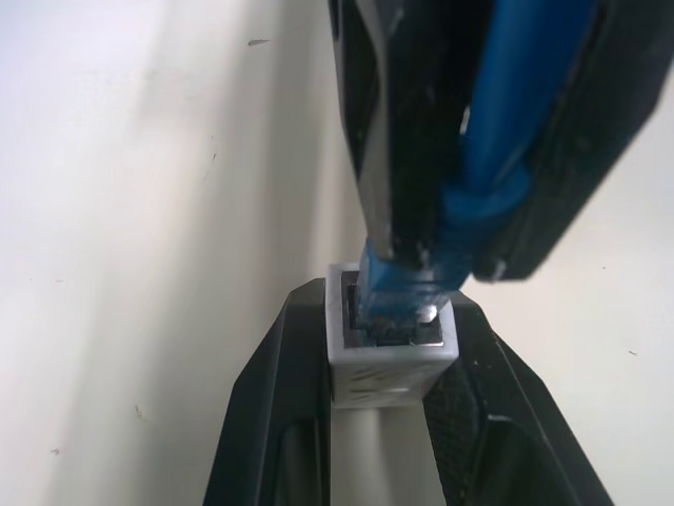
- the point at (326, 142) z distance from camera: 13.1 cm
- the point at (137, 115)–the point at (276, 111) distance: 4.5 cm
- camera range gap the point at (276, 111) over the point at (355, 353): 7.1 cm
- farthest of the point at (137, 115) and the point at (97, 268): The point at (137, 115)
- the point at (110, 474) depth value: 9.2 cm
